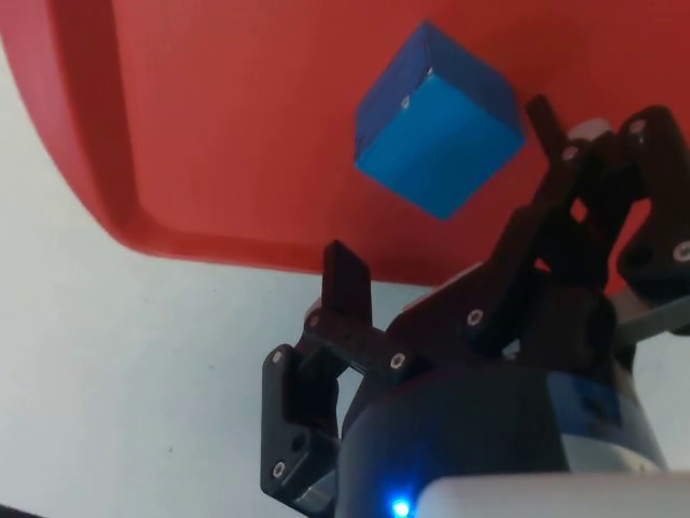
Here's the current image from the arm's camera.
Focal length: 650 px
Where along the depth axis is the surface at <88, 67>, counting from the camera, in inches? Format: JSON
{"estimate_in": 10.7}
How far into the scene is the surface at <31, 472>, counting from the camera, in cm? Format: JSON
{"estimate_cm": 53.9}
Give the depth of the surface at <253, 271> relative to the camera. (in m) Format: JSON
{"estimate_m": 0.377}
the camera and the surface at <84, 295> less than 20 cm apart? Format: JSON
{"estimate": false}
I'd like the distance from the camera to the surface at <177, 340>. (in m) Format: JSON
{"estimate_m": 0.421}
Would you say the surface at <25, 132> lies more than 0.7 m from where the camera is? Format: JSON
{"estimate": false}
